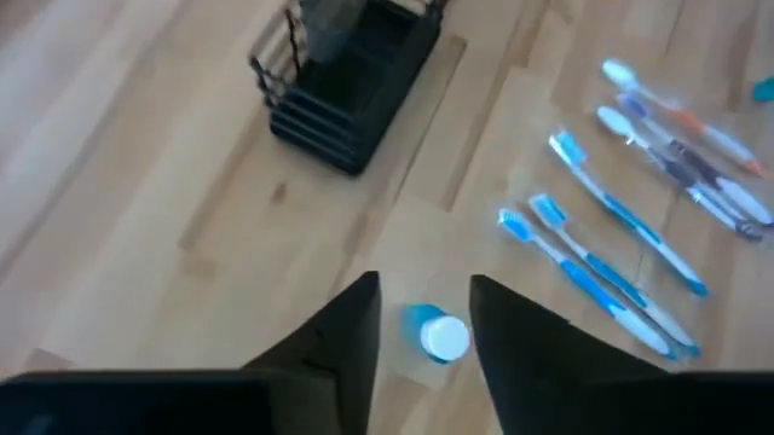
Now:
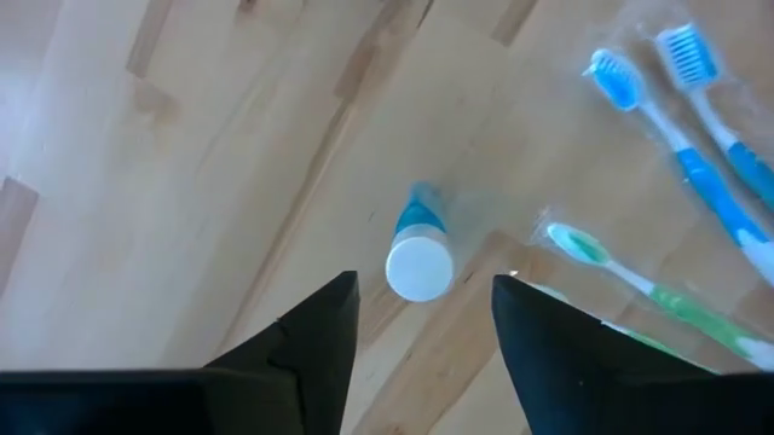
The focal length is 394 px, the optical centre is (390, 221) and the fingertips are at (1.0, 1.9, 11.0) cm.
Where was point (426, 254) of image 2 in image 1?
[451, 327]
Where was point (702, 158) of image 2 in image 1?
[574, 264]
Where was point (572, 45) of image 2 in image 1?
[486, 207]
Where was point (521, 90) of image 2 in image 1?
[463, 236]
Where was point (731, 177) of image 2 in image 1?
[592, 273]
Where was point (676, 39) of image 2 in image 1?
[540, 201]
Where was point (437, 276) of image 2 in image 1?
[460, 341]
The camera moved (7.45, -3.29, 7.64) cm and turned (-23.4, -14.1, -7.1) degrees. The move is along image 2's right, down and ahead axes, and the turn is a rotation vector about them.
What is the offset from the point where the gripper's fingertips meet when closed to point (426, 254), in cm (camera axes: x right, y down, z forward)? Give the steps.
Same point in image 1: (451, 327)
Lens distortion: small
Without the rotation = (451, 327) rotated by (23.4, 14.1, 7.1) degrees = (550, 178)
Disparity in x = 550 - 426 = 124 px
Pixels from centre = 550 - 390 = 160 px
Depth = (focal length × move right - pixels from centre × move ahead) / disparity = (394 × 7.45 - 160 × 7.64) / 124 = (2935.3 - 1222.4) / 124 = 1712.9 / 124 = 13.8 cm
Right of the camera = (x - centre x) × depth / focal length = (426 - 390) × 13.8 / 394 = 1.3 cm
Down from the camera = (y - centre y) × depth / focal length = (254 - 221) × 13.8 / 394 = 1.2 cm
Offset = (right, down, depth) - fingertips = (1.3, 1.2, 13.8) - (1.0, 1.9, 11.0) = (0.3, -0.7, 2.8) cm
Between the fingers? no
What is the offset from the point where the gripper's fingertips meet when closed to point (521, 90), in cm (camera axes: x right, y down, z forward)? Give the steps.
Same point in image 1: (463, 236)
Lens distortion: small
Without the rotation = (463, 236) rotated by (23.4, 14.1, 7.1) degrees = (589, 79)
Disparity in x = 589 - 521 = 68 px
Pixels from centre = 589 - 390 = 199 px
Depth = (focal length × move right - pixels from centre × move ahead) / disparity = (394 × 7.45 - 199 × 7.64) / 68 = (2935.3 - 1520.36) / 68 = 1414.94 / 68 = 20.8 cm
Right of the camera ≈ 7.0 cm
Down from the camera ≈ -7.1 cm
Offset = (right, down, depth) - fingertips = (7.0, -7.1, 20.8) - (1.0, 1.9, 11.0) = (6.0, -9.0, 9.8) cm
Between the fingers? no
